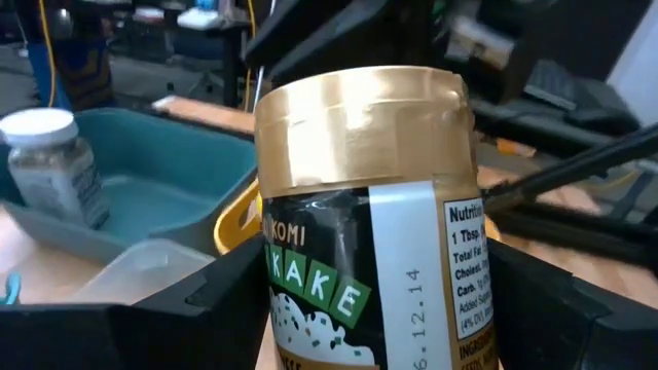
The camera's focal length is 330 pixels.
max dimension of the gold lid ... 5.3cm.
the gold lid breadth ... 2.5cm.
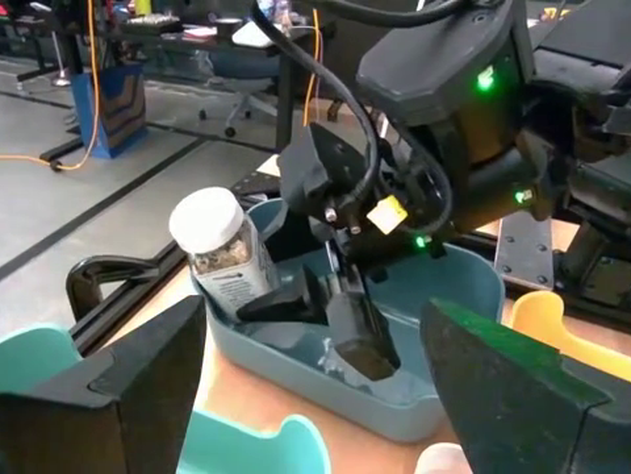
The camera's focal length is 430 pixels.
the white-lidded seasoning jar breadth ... 4.6cm.
